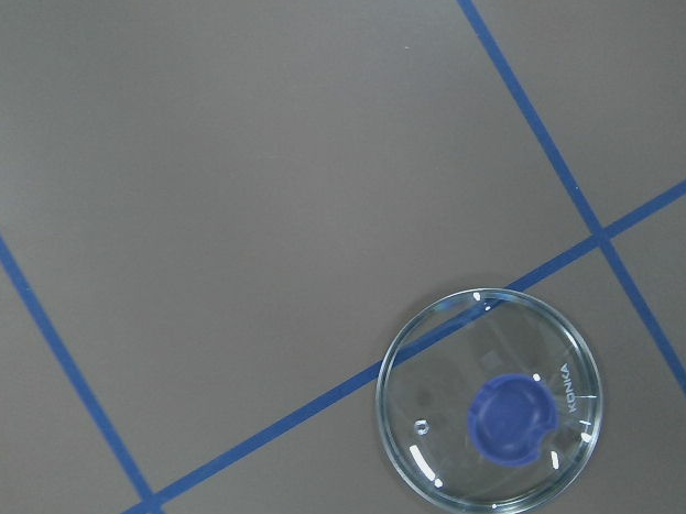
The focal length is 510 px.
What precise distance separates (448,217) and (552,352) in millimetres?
133

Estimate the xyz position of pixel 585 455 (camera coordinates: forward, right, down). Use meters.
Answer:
(0.395, 0.188, 0.154)

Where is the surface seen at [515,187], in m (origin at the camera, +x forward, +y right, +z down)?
(0.401, 0.135, -0.054)

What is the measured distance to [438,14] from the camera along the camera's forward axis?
40.2 centimetres

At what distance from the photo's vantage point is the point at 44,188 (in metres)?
0.385

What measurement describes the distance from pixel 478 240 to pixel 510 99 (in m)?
0.114

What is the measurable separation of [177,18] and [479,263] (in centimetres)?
30.0

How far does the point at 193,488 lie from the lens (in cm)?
38.5

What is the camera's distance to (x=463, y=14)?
1.321ft

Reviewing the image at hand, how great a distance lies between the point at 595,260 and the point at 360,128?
0.694 feet

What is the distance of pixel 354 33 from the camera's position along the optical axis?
1.307 ft

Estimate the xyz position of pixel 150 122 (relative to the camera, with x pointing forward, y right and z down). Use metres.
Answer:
(0.390, -0.147, -0.102)

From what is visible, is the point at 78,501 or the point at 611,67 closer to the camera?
the point at 78,501

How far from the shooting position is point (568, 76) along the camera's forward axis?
40.5 cm

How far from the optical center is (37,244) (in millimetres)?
384

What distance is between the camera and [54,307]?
15.09 inches

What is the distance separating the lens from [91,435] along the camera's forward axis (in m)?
0.382

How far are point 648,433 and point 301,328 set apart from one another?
28.5cm

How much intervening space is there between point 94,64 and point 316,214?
8.02 inches

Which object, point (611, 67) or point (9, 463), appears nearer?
point (9, 463)
